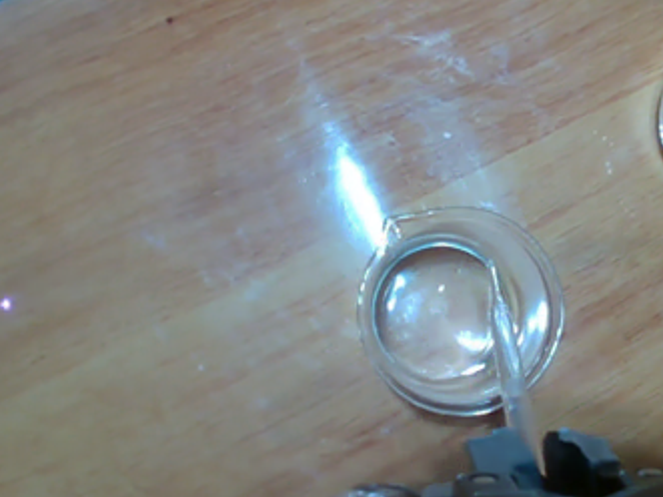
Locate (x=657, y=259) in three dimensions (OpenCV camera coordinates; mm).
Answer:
(144, 5, 394)

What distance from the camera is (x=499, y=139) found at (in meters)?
0.403

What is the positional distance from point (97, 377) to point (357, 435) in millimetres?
118

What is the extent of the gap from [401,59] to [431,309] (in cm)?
11.4

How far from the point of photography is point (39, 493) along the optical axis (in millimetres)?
405

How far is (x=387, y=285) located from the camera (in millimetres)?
396

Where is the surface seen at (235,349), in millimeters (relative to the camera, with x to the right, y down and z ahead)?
(-43, 45, 404)

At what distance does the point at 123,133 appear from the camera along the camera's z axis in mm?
416

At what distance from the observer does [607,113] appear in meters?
0.400

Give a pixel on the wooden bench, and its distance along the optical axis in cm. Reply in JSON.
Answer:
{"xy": [125, 331], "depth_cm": 40.8}

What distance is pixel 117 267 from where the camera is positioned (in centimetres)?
41.1

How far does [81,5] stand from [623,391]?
0.299 metres

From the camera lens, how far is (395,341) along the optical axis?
39.4 centimetres

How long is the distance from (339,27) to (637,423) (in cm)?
22.0

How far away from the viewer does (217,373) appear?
404 mm

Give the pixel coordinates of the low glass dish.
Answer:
[463,309]
